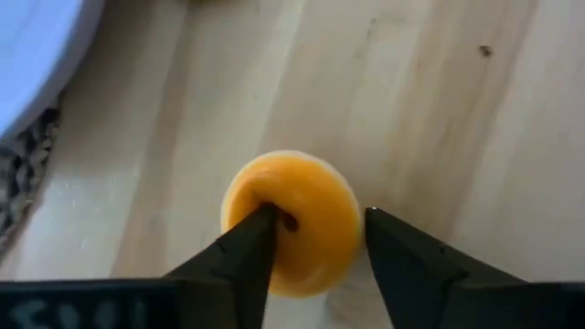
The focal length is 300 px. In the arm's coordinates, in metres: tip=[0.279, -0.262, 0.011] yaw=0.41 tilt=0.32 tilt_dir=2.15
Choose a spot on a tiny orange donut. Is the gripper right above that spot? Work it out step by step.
Tiny orange donut: at (287, 178)
Going straight down, the gripper lands at: (322, 220)
Offset right in the picture: about -0.012 m
Offset up in the picture: about 0.016 m
Picture right, in the arm's axes = (cos(yaw), sin(yaw)) = (cos(0.41), sin(0.41)) = (0.917, 0.399)
Picture up, in the arm's axes = (-sin(yaw), cos(yaw)) = (-0.399, 0.917)
Move = offset right * picture right + offset up * picture up = -0.012 * (0.917, 0.399) + 0.016 * (-0.399, 0.917) = (-0.017, 0.010) m
Goal = tip + move = (0.279, -0.262) + (-0.017, 0.010) = (0.262, -0.252) m
Length of the move = sqrt((-0.017)^2 + 0.010^2) = 0.01972 m
Lined up (within 0.02 m)? 0.01972 < 0.02, so yes
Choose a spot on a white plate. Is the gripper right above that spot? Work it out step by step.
White plate: at (47, 26)
Going straight down, the gripper lands at: (322, 220)
Offset right in the picture: about -0.095 m
Offset up in the picture: about 0.070 m
Picture right, in the arm's axes = (cos(yaw), sin(yaw)) = (cos(0.41), sin(0.41)) = (0.917, 0.399)
Picture up, in the arm's axes = (-sin(yaw), cos(yaw)) = (-0.399, 0.917)
Move = offset right * picture right + offset up * picture up = -0.095 * (0.917, 0.399) + 0.070 * (-0.399, 0.917) = (-0.115, 0.026) m
Goal = tip + move = (0.279, -0.262) + (-0.115, 0.026) = (0.164, -0.236) m
Length of the move = sqrt((-0.115)^2 + 0.026^2) = 0.118 m
Lined up (within 0.02 m)? 0.118 >= 0.02, so no
